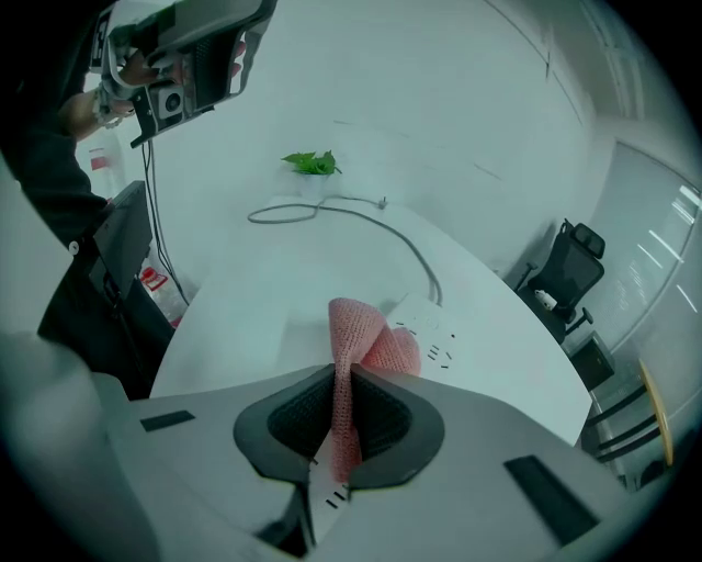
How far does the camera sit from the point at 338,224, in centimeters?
Estimated at 41.9 centimeters.

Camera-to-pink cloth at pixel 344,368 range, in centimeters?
I'd estimate 9.4 centimeters.

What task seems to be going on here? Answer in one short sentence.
A gripper seems to be picking up or moving a pink cloth over a white table.

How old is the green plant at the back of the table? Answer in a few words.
Can't tell from the photo.

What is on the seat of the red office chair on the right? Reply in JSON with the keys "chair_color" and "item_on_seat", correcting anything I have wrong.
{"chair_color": "black, not red", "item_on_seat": "a small white object"}

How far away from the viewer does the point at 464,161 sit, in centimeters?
About 63.4 centimeters from the camera.

